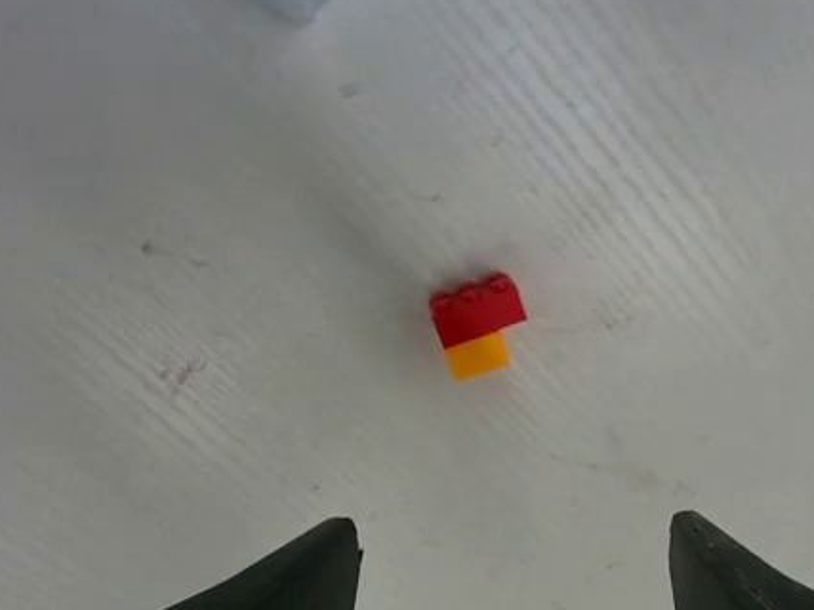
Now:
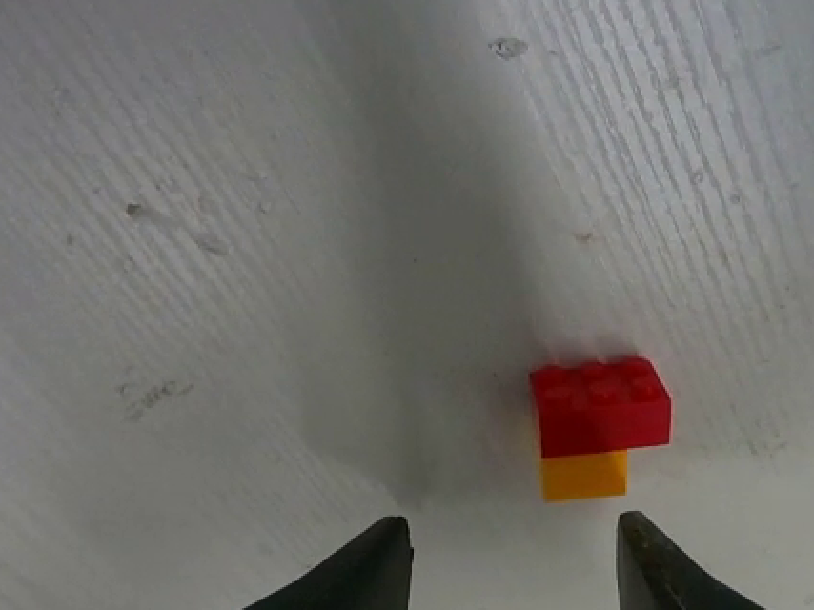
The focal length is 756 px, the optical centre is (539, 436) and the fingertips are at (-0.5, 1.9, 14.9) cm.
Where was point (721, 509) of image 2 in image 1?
[601, 377]
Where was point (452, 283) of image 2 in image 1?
[358, 249]
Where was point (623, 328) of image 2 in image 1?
[482, 255]
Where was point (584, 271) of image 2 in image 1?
[443, 222]
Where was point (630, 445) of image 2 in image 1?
[499, 326]
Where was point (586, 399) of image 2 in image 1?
[461, 301]
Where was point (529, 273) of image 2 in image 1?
[407, 231]
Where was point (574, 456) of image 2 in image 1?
[465, 343]
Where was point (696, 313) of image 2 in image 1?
[529, 233]
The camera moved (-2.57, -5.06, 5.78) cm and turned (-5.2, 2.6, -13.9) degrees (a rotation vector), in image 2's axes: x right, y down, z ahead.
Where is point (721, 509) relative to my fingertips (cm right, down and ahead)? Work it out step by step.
Match in image 1: (601, 377)
Lens distortion: small
Corrected for the turn = (601, 377) rotated by (5.2, -2.6, 13.9) degrees = (588, 321)
Shift in y = 321 - 509 = -188 px
Pixels from centre = 321 - 436 = -115 px
Depth = (focal length * move down - pixels from centre * move ahead) / shift = (756 * (-5.06) - (-115) * 5.78) / (-188) = (-3825.36 - (-664.7)) / (-188) = -3160.66 / (-188) = 16.8 cm
Right of the camera = (x - centre x) * depth / focal length = (721 - 539) * 16.8 / 756 = 4.0 cm
Down from the camera = (y - centre y) * depth / focal length = (509 - 436) * 16.8 / 756 = 1.6 cm
From the fingertips = (right, down, depth) - fingertips = (4.0, 1.6, 16.8) - (-0.5, 1.9, 14.9) = (4.5, -0.3, 1.9) cm
Between the fingers? maybe
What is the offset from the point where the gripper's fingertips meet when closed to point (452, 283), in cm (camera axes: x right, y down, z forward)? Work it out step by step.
Match in image 1: (358, 249)
Lens distortion: small
Corrected for the turn = (358, 249) rotated by (5.2, -2.6, 13.9) degrees = (377, 128)
Shift in y = 128 - 283 = -155 px
Pixels from centre = 128 - 436 = -308 px
Depth = (focal length * move down - pixels from centre * move ahead) / shift = (756 * (-5.06) - (-308) * 5.78) / (-155) = (-3825.36 - (-1780.24)) / (-155) = -2045.12 / (-155) = 13.2 cm
Right of the camera = (x - centre x) * depth / focal length = (452 - 539) * 13.2 / 756 = -1.5 cm
Down from the camera = (y - centre y) * depth / focal length = (283 - 436) * 13.2 / 756 = -2.7 cm
From the fingertips = (right, down, depth) - fingertips = (-1.5, -2.7, 13.2) - (-0.5, 1.9, 14.9) = (-1.0, -4.6, -1.7) cm
Between the fingers? no
